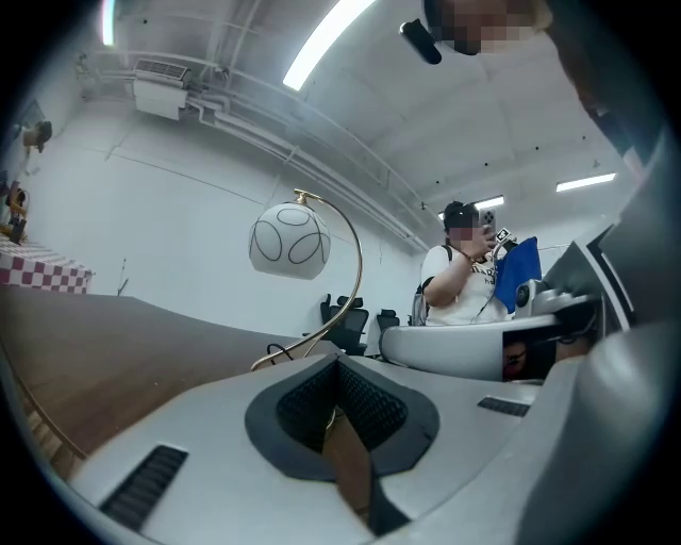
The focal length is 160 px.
distance between the surface at (335,284) and the surface at (345,244) (m)	0.7
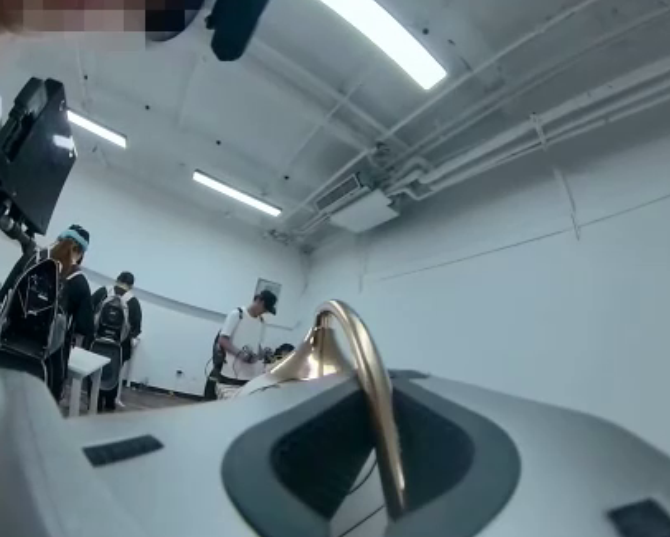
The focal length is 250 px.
distance between the surface at (362,251) and the surface at (340,83) (m)	2.0
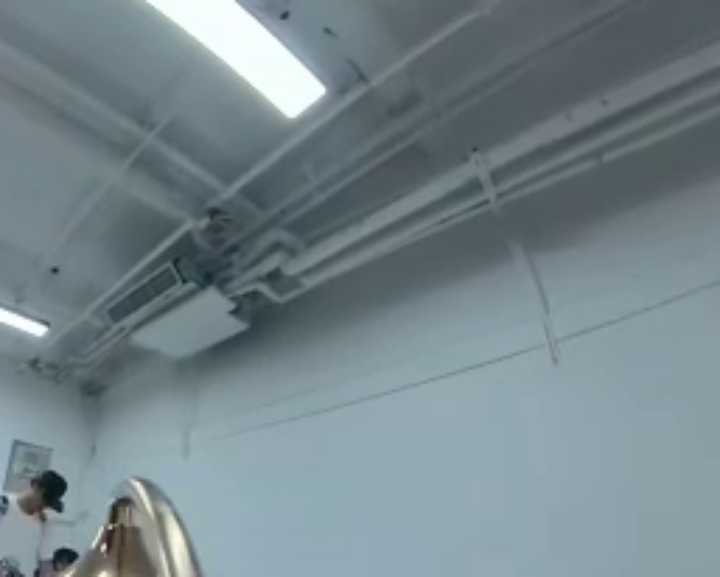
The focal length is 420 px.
distance between the surface at (79,410) and the surface at (360,21) (m)	4.0
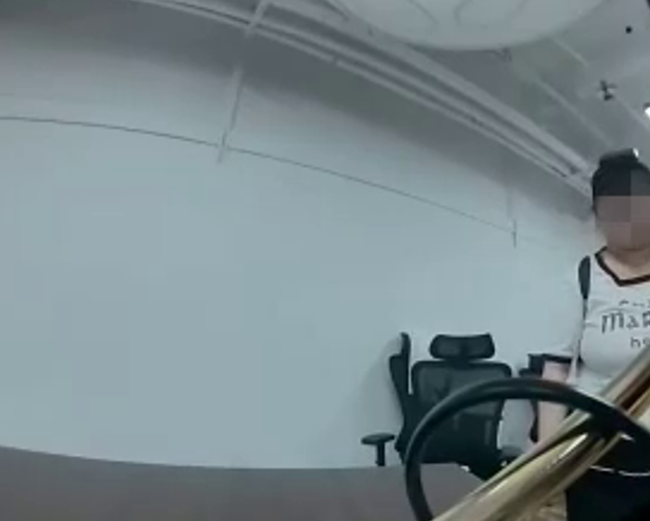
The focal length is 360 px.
distance between the surface at (285,464) and the surface at (132,340) (m)	1.0
